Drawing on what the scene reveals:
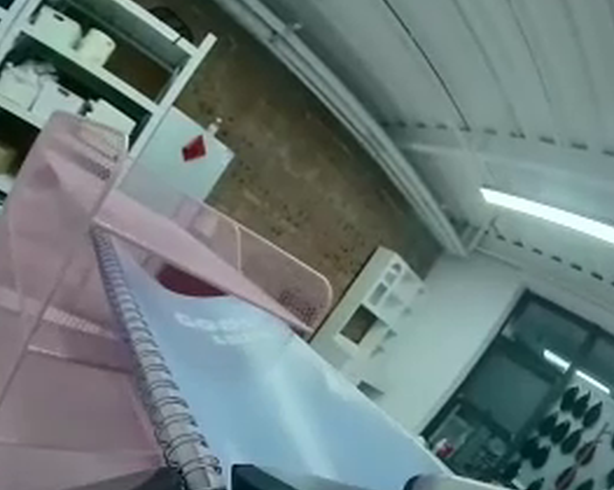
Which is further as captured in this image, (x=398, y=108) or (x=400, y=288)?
(x=400, y=288)

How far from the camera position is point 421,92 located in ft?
9.536

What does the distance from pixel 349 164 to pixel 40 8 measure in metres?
2.825

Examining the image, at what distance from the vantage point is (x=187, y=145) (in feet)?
6.874

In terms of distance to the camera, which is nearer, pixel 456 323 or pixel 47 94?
pixel 47 94

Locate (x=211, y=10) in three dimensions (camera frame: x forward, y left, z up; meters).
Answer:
(2.478, 0.635, 1.851)

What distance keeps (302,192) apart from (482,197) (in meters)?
1.914

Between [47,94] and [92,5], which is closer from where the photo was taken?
[47,94]

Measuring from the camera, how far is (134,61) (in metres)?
2.228

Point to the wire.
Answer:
[187,463]

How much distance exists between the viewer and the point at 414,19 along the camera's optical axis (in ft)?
7.350

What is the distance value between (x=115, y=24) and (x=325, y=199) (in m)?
2.321

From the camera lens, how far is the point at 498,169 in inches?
123.09

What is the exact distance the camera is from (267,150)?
304.5 centimetres

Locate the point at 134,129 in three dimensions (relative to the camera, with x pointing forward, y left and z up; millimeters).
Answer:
(2037, 1053, 772)

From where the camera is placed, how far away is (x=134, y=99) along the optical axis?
6.014ft

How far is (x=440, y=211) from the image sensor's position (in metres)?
3.839

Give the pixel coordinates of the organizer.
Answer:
(33,334)

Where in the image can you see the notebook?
[269, 383]

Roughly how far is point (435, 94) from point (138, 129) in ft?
7.190
